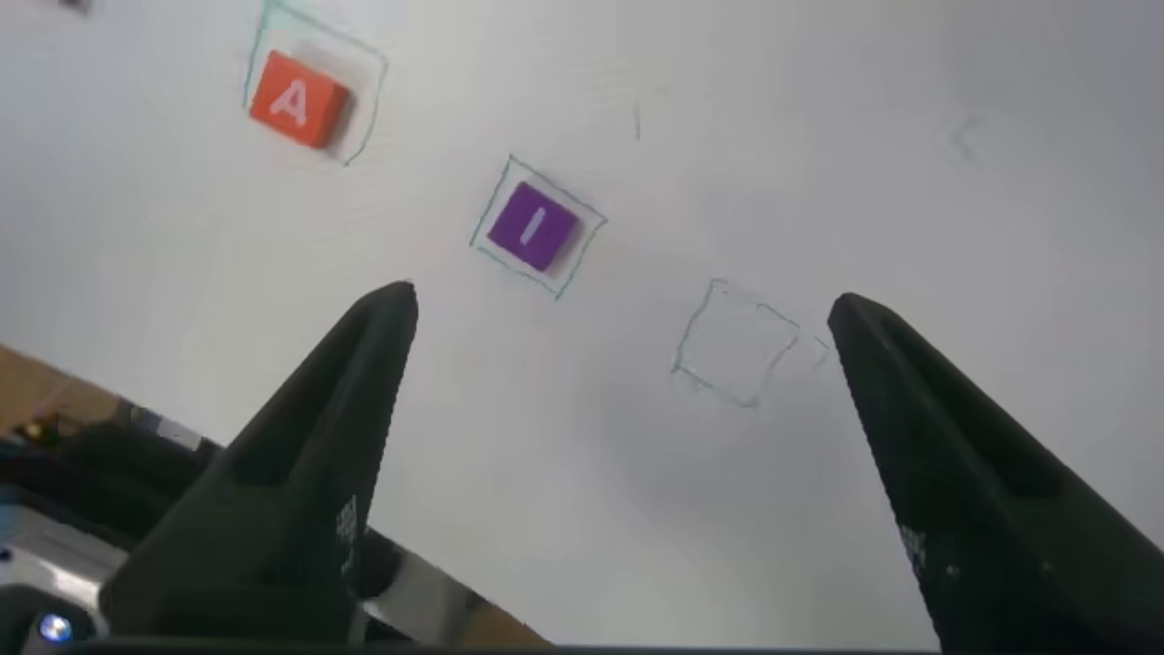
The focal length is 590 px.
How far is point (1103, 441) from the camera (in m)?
0.30
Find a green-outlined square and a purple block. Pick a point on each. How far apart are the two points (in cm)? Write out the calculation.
Green-outlined square: at (519, 173), depth ≈ 27.0 cm
Purple block: at (531, 230), depth ≈ 26.2 cm
Gap across the image ≈ 2.8 cm
Depth gap = 27.0 − 26.2 = 0.8 cm
Straight-line distance = √(gap across the image² + depth gap²) = √(2.8² + 0.8²) = 2.9 cm
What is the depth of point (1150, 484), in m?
0.30
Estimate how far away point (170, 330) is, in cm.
28.8
